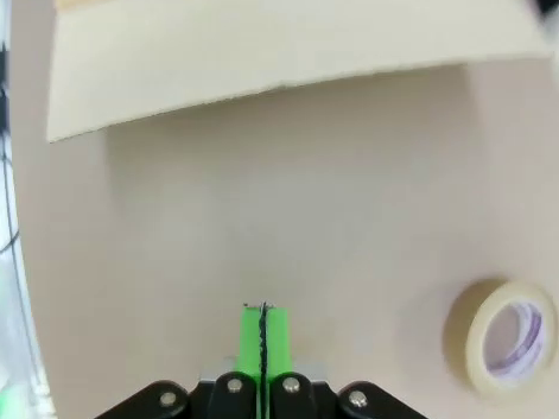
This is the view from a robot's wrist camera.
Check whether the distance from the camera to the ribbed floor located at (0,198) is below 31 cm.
No.
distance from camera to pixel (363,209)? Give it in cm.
38.8 cm.
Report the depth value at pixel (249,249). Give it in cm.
37.8 cm.
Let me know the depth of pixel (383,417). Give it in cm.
9.1 cm.
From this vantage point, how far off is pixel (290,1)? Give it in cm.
26.2 cm.
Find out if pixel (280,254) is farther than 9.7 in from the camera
Yes.
